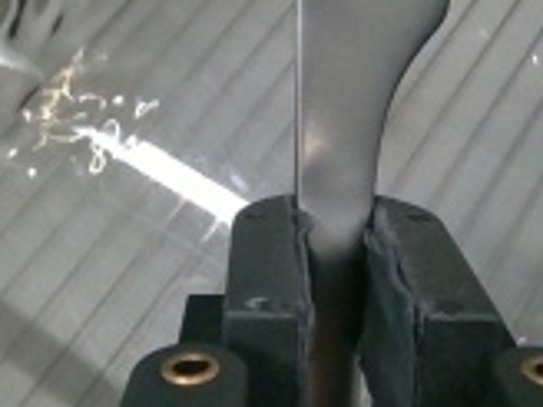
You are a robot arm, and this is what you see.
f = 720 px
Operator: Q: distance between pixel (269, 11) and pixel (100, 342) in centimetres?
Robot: 10.0 cm
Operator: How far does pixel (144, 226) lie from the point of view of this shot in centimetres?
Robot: 17.5 cm
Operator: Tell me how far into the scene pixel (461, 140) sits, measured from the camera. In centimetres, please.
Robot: 18.9 cm
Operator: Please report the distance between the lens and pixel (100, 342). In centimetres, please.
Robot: 16.5 cm
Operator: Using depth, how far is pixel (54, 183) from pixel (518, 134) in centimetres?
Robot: 12.0 cm
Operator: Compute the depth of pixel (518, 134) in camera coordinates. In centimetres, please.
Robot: 19.1 cm
